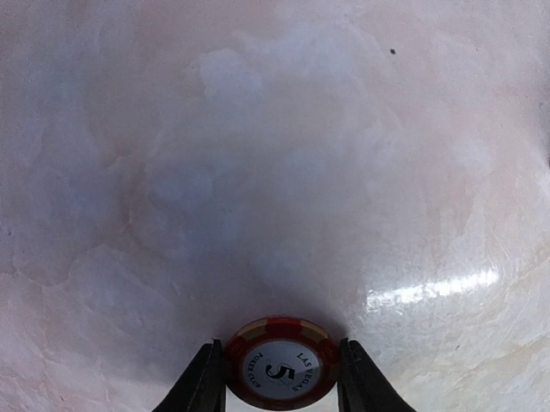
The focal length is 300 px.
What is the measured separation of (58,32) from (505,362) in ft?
0.76

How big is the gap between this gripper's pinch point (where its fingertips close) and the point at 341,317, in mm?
25

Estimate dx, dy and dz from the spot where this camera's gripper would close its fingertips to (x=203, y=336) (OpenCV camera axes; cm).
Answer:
(-2.6, -0.6, 0.3)

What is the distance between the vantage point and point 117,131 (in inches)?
3.37

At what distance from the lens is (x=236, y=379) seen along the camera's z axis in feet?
0.29

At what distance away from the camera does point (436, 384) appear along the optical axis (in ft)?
0.33

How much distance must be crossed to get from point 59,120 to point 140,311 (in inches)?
2.91

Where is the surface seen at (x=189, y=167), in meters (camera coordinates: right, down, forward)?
(-0.026, -0.011, 0.087)

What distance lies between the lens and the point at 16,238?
94mm

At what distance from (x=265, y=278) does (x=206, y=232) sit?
2.3 centimetres

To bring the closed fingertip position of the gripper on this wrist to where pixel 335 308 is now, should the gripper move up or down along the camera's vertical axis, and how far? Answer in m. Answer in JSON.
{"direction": "up", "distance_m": 0.018}

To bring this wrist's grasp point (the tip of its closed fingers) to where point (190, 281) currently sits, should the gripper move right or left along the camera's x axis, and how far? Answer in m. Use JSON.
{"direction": "left", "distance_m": 0.029}

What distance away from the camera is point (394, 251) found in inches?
3.53

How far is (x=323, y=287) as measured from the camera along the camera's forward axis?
9.2 centimetres

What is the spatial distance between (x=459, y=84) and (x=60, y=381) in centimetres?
21.1

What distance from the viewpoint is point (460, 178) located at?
8.5 centimetres

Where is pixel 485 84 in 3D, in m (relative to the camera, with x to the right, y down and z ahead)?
(0.070, -0.041, 0.079)

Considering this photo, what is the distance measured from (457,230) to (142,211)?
0.10 metres

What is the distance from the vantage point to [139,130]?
0.09 meters

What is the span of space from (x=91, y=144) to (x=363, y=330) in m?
0.11

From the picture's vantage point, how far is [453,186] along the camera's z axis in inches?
3.37

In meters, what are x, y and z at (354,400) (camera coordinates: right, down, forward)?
(0.022, 0.054, 0.071)
